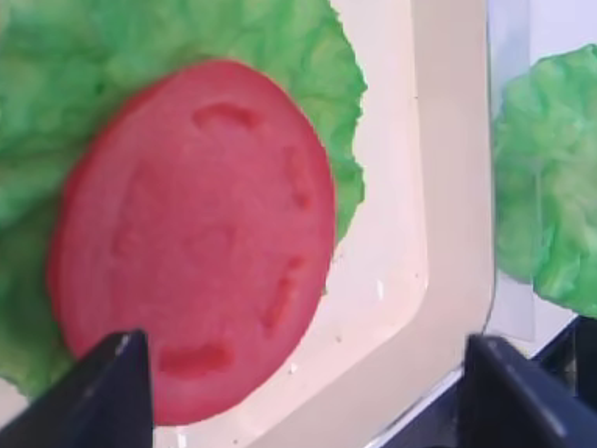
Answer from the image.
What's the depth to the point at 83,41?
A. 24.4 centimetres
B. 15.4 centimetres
B
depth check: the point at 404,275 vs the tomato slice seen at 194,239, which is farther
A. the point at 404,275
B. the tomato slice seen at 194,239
A
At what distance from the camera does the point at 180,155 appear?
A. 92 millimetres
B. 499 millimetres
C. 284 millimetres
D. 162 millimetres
D
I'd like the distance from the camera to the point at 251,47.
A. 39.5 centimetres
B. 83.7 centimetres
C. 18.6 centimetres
C
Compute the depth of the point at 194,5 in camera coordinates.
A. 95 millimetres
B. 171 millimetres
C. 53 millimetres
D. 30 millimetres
B
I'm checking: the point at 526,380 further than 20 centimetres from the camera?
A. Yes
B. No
B
